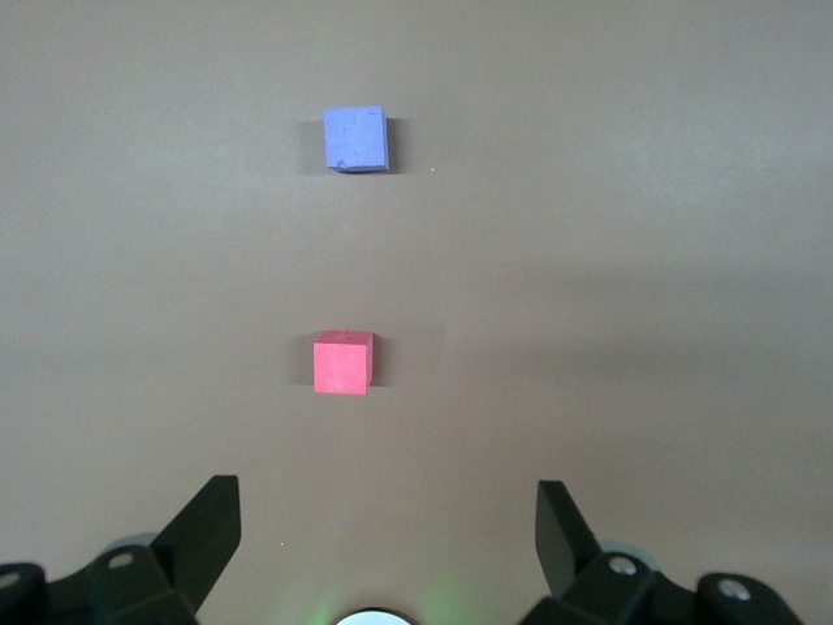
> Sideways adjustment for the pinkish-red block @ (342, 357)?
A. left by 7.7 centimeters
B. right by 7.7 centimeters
A
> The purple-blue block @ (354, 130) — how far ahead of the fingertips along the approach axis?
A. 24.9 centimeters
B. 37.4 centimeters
B
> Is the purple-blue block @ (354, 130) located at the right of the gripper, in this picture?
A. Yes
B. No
B
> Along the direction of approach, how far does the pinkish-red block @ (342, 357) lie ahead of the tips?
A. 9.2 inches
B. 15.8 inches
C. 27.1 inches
B
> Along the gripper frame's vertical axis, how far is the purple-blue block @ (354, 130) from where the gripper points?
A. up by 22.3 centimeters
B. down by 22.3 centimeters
A
